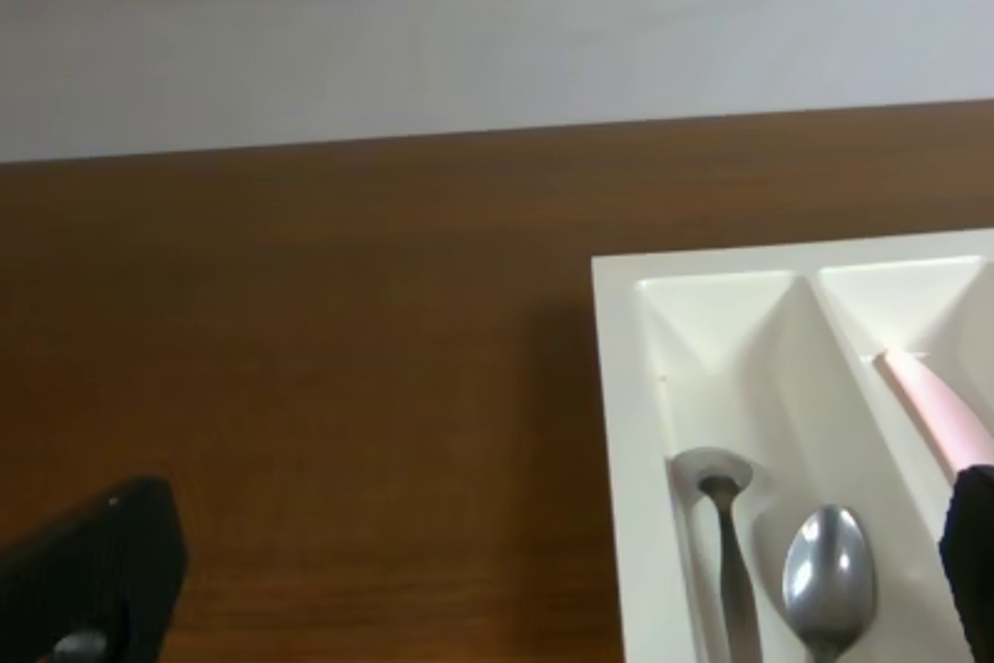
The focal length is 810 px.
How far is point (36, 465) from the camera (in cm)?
34.5
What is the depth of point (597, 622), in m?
0.265
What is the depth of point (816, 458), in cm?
31.0
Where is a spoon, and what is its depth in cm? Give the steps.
Pixel: (828, 574)
Edges: (784, 588), (873, 588)
Size in the image = 873 - 784 = 89 px
True size ≈ 2.8 cm
Depth = focal length × true size / size in the image = 810 × 2.8 / 89 = 25.5 cm
